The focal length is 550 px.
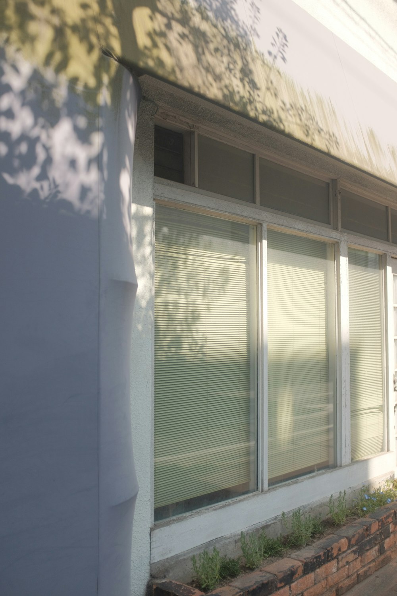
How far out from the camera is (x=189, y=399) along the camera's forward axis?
397 centimetres

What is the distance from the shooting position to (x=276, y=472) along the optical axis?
15.3 ft

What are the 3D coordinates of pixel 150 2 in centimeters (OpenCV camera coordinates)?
(-26, -159, 300)

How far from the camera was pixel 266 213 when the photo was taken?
15.2 ft

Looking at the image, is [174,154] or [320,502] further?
[320,502]

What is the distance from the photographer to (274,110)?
3752 mm

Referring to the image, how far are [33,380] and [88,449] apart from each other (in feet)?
1.37

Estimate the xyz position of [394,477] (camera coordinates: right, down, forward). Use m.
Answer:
(2.17, 1.99, 6.13)

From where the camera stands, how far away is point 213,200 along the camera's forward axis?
13.6 feet

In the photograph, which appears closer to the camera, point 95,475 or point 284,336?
point 95,475

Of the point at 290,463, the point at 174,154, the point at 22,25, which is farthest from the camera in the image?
the point at 290,463

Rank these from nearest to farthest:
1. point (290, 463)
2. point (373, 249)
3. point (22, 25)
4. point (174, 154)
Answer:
point (22, 25) < point (174, 154) < point (290, 463) < point (373, 249)

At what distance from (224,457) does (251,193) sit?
2122 millimetres

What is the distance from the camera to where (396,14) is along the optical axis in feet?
20.7

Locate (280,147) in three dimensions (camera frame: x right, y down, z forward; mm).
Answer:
(663, -1209, 4465)

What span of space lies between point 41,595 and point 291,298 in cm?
328

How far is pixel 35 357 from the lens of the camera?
7.72 feet

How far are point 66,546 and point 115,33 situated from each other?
2415 mm

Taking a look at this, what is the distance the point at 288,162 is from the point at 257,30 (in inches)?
53.5

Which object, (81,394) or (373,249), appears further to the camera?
(373,249)

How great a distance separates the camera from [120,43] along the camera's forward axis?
9.09ft

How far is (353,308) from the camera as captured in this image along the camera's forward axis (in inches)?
227

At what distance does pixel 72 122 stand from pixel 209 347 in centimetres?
210
